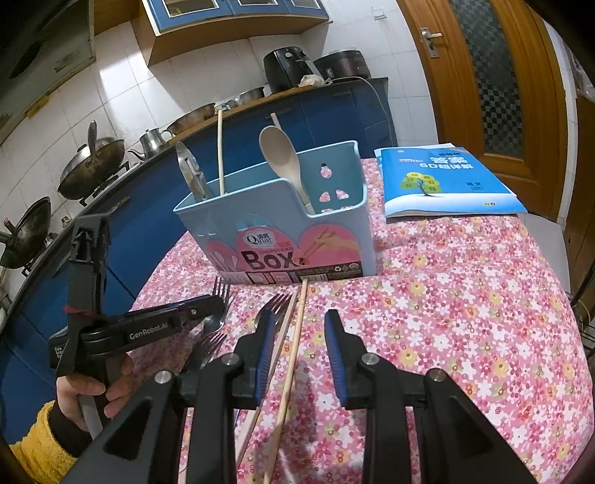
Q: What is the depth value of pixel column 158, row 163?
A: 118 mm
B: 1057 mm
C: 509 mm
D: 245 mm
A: C
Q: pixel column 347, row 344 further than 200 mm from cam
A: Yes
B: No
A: B
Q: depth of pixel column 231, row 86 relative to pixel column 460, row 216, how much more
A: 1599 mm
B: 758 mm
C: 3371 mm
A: B
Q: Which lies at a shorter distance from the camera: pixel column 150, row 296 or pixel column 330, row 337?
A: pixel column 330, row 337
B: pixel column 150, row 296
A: A
